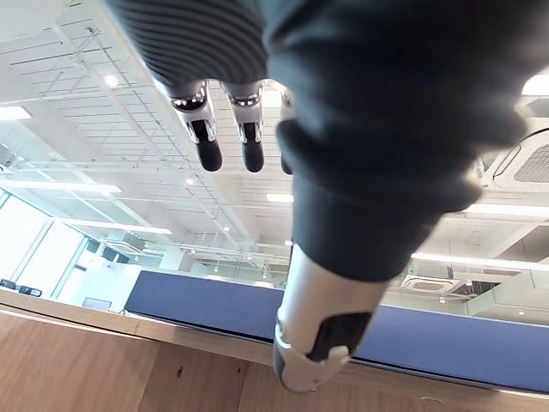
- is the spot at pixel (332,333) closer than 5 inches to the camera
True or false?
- true
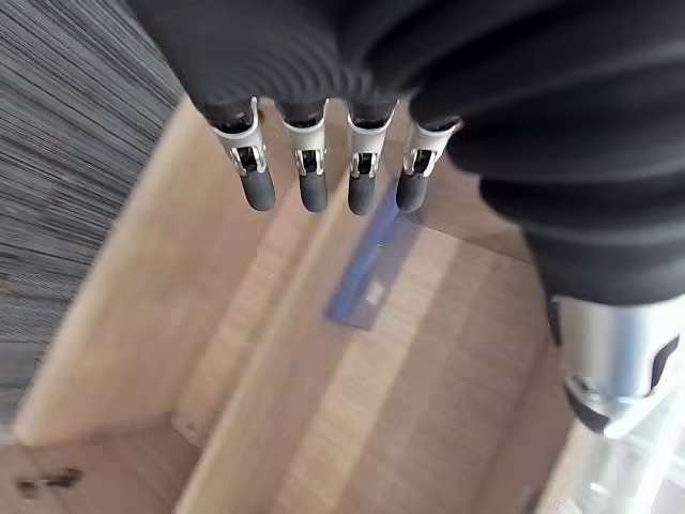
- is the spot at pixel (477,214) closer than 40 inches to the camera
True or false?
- true
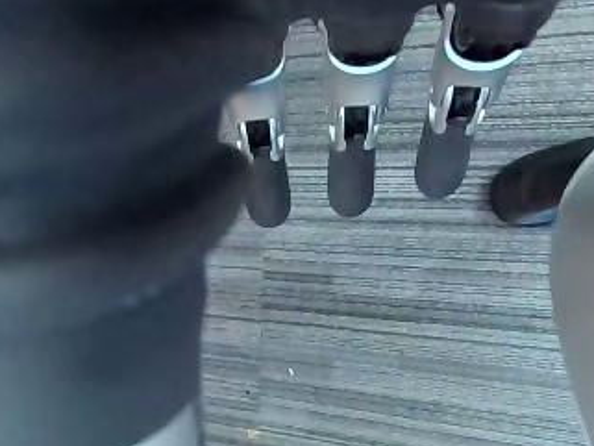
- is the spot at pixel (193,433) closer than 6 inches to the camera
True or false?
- true
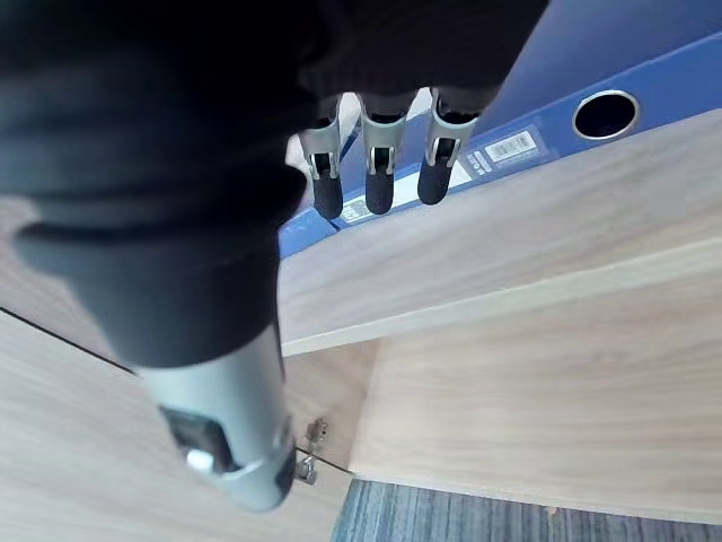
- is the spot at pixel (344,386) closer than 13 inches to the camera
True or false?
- false
